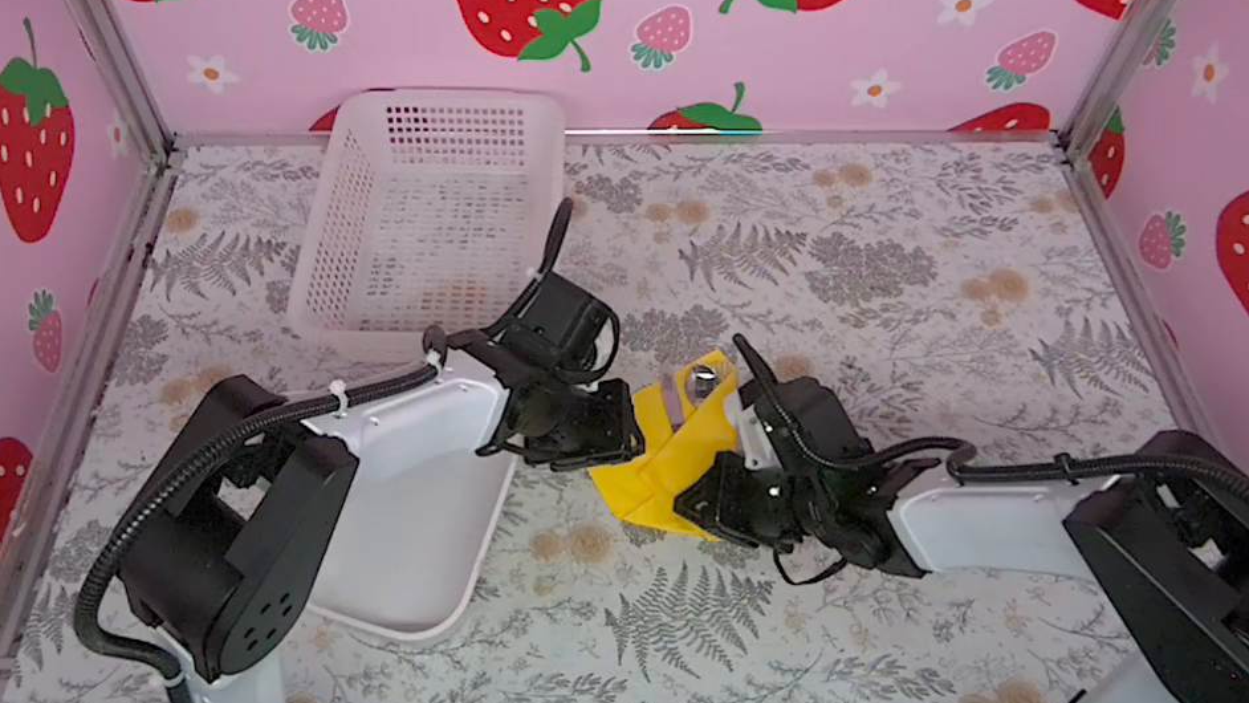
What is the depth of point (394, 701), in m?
0.822
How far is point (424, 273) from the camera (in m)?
1.098
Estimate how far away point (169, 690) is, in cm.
53.6
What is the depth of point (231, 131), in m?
1.286
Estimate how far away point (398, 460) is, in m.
0.597
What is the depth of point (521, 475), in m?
0.950
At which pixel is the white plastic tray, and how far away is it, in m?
(413, 565), 0.914 m
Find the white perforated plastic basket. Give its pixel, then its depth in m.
(430, 207), 1.170 m
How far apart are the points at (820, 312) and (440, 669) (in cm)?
54.2
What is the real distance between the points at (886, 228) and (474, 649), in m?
0.664
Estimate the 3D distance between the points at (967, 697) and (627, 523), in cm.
32.1
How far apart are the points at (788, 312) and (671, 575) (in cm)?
33.0
